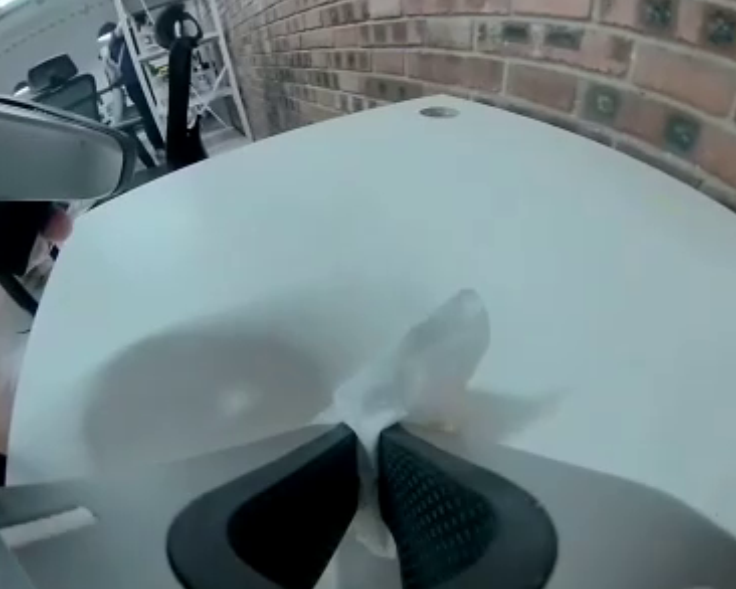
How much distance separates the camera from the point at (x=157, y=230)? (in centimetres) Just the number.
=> 24.4
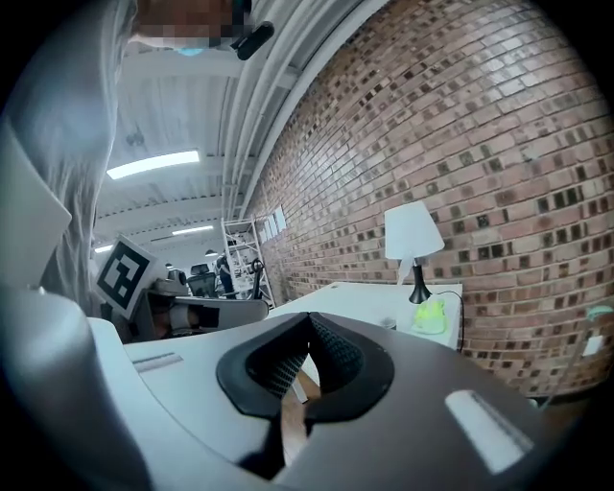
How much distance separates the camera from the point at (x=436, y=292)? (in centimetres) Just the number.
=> 44.5
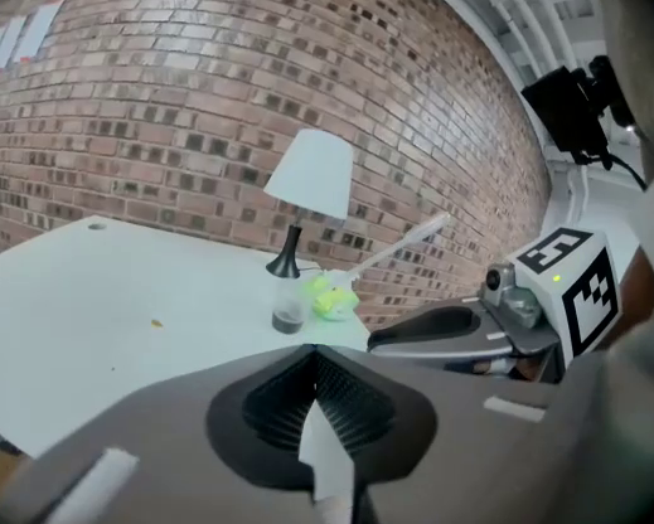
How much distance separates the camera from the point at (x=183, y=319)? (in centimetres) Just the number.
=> 23.2
